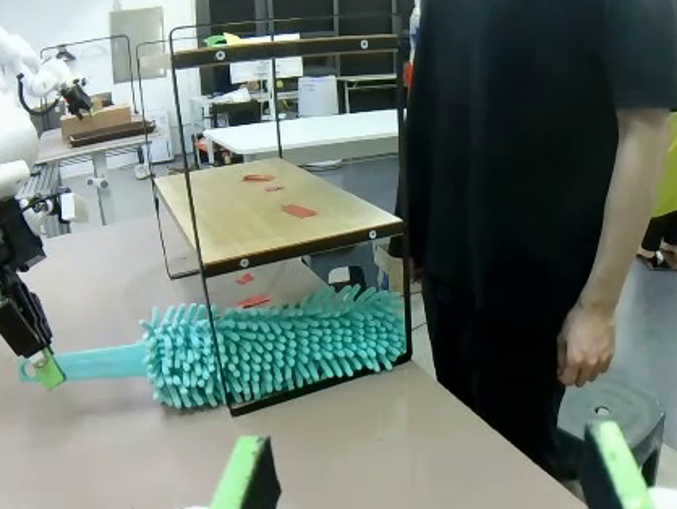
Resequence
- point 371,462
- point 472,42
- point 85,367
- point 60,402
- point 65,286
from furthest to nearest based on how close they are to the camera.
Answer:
point 65,286, point 472,42, point 60,402, point 85,367, point 371,462

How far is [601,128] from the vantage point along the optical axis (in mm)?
605

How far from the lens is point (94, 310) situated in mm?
812

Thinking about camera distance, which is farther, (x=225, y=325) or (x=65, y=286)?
(x=65, y=286)

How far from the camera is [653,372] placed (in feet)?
6.31

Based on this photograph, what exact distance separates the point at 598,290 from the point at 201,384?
17.40 inches

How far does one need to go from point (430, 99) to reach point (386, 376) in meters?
0.39

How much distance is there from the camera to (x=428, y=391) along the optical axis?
1.896 feet

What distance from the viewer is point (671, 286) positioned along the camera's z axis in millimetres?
2565

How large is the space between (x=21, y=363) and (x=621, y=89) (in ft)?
2.24

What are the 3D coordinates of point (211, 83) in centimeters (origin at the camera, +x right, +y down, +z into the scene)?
(-145.8, -191.7, 629.1)

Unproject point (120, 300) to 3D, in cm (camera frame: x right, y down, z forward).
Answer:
(-33.2, 6.7, 84.2)

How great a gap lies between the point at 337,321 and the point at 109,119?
222.7 cm

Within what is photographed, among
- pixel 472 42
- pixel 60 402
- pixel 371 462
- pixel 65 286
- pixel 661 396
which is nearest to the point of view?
pixel 371 462

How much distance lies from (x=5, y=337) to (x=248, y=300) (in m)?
0.38

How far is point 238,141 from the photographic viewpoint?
2112mm

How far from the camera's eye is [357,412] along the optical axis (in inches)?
21.90

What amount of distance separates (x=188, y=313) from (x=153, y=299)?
261mm

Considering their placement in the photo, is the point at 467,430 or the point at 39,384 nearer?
the point at 467,430

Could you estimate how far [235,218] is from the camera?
0.63 metres

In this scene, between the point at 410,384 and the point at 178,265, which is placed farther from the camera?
the point at 178,265

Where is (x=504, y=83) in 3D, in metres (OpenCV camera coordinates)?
(0.188, -0.200, 0.636)

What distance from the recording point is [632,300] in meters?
2.48
